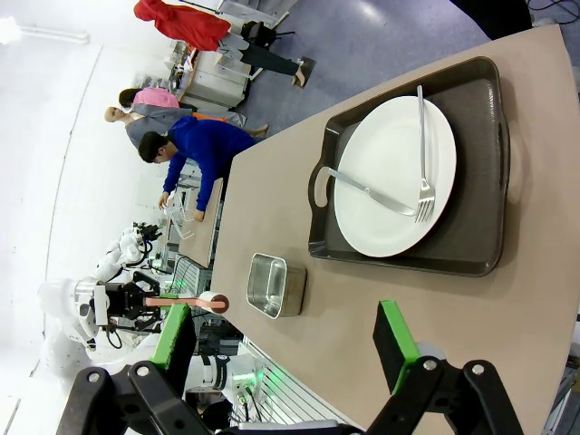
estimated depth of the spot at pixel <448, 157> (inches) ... 15.6
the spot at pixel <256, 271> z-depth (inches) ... 31.6
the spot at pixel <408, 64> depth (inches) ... 66.3
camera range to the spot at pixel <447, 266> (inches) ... 15.0
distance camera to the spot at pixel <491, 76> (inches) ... 13.8
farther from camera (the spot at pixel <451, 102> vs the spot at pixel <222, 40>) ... spot at pixel <222, 40>
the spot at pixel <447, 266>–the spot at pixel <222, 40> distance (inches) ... 107.4
